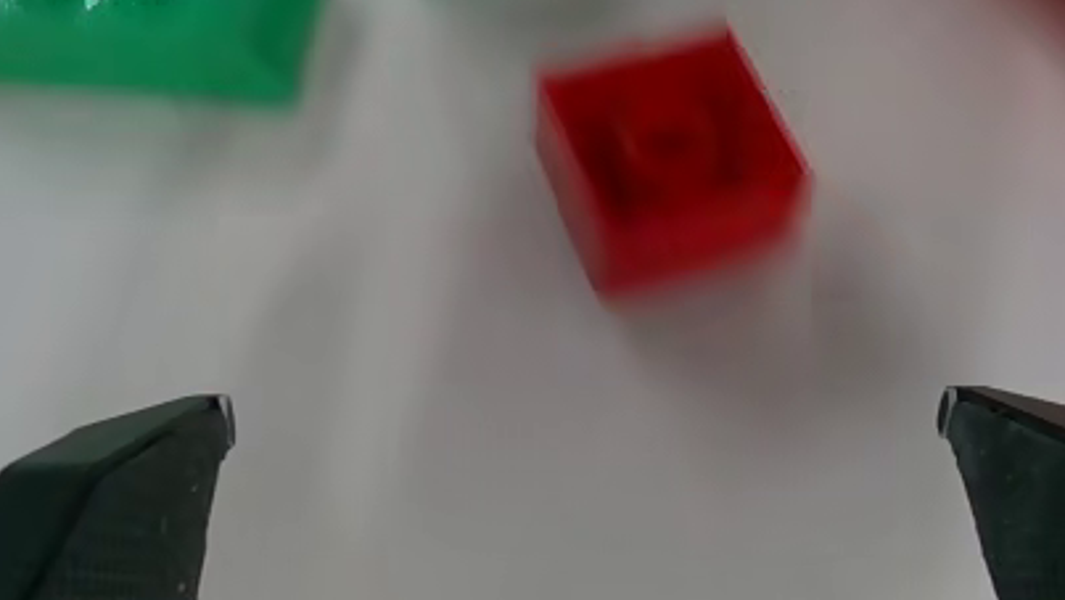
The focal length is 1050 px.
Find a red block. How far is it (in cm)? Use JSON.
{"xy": [669, 154], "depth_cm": 15.9}
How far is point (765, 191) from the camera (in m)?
0.154
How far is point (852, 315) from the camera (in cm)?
16.3
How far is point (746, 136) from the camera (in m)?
0.161
